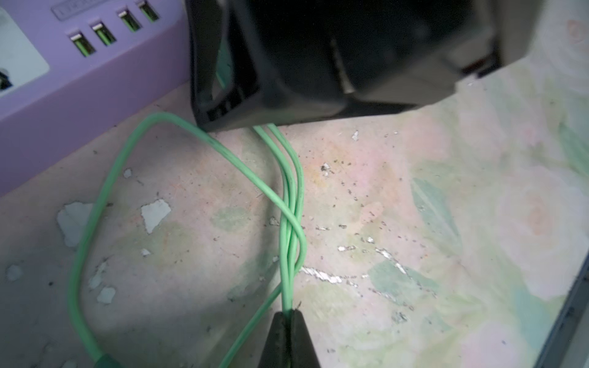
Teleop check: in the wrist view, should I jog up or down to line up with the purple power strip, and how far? 80 millimetres up
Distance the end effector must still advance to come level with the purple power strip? 30 millimetres
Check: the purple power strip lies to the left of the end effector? yes
